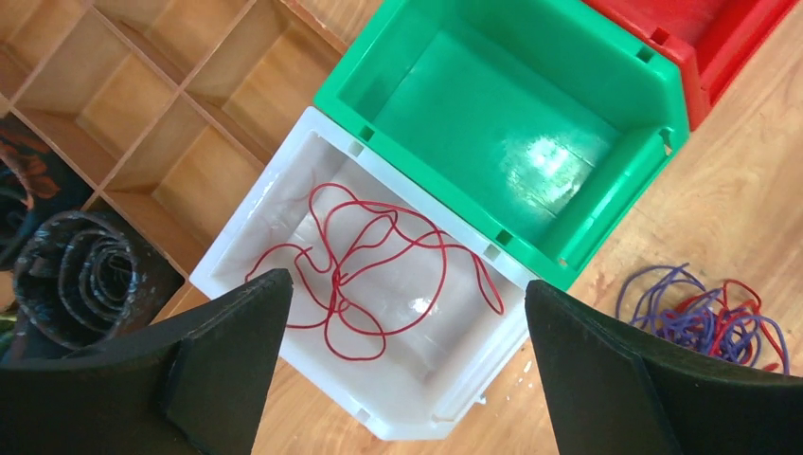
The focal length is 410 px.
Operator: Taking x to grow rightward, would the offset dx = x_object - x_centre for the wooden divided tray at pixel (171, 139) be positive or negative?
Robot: negative
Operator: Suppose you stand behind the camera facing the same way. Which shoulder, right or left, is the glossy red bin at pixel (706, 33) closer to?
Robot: right
